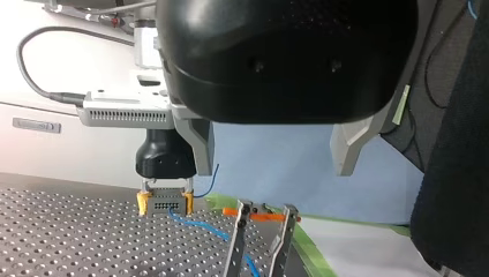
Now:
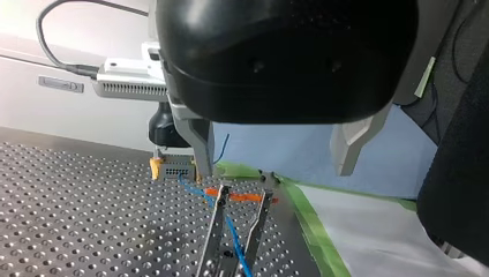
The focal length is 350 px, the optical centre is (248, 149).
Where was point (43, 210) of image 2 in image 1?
[21, 256]
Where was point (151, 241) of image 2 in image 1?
out of view
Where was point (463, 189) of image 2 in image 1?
[455, 211]
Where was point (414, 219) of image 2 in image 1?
[409, 245]
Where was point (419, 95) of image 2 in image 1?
[397, 122]
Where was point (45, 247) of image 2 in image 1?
out of view
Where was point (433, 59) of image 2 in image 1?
[407, 87]
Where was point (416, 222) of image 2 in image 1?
[412, 247]
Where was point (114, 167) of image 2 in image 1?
[98, 206]
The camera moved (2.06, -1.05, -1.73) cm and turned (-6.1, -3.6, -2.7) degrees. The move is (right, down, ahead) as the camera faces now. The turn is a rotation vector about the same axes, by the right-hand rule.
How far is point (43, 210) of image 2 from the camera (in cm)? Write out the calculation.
In image 1: (21, 256)
Lens distortion: small
With the camera's turn undone = (21, 256) rotated by (6.1, 3.6, 2.7) degrees = (52, 204)
Parallax in x = 52 - 43 = 9 px, too small to triangulate
Estimated depth ≈ 40.8 cm
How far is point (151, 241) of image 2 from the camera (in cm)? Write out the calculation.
In image 1: out of view, so can't triangulate
Estimated depth ≈ 40.2 cm
